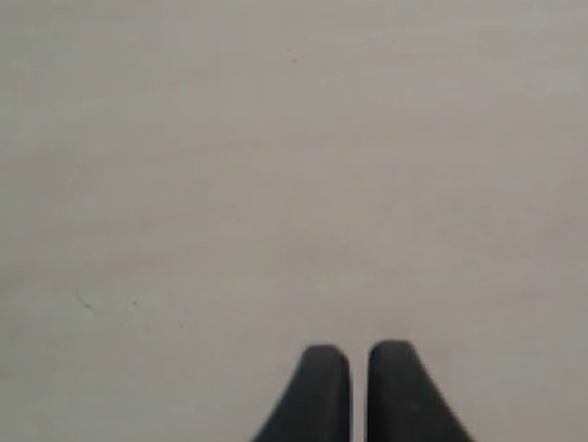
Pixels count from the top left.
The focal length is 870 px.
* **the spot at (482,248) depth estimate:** 38.5 centimetres
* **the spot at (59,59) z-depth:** 57.5 centimetres
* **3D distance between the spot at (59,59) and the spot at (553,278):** 36.0 centimetres
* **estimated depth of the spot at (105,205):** 44.1 centimetres
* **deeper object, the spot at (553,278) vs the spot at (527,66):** the spot at (527,66)
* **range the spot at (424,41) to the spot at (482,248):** 20.3 centimetres
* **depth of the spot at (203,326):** 36.7 centimetres
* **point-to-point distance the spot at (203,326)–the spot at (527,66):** 26.2 centimetres
